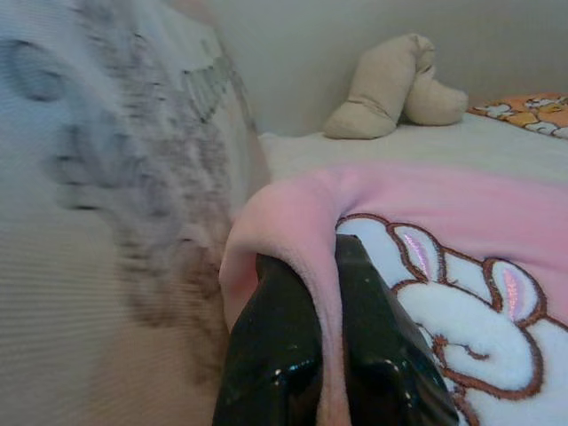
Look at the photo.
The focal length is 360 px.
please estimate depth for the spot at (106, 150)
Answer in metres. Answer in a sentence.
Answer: The camera is separated from the spot at (106, 150) by 0.169 m.
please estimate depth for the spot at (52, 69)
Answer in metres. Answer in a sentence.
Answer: The camera is separated from the spot at (52, 69) by 0.152 m.
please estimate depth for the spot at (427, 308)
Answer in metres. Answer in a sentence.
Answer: The camera is separated from the spot at (427, 308) by 0.092 m.
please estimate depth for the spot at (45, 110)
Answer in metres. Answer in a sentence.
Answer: The camera is separated from the spot at (45, 110) by 0.136 m.
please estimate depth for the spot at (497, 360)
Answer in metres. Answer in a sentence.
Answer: The camera is separated from the spot at (497, 360) by 0.083 m.
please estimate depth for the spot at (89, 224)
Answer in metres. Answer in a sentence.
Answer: The camera is separated from the spot at (89, 224) by 0.136 m.
